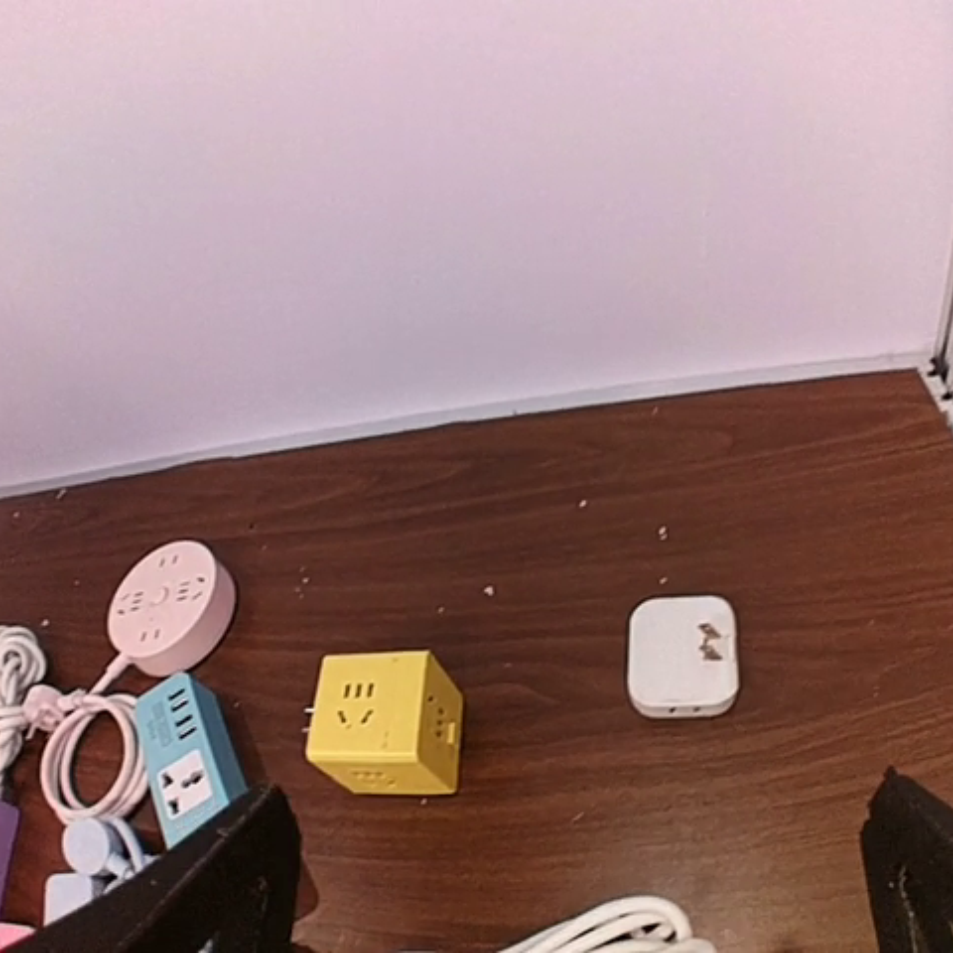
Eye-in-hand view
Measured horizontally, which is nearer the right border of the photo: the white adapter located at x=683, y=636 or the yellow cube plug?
the white adapter
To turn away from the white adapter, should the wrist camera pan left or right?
left
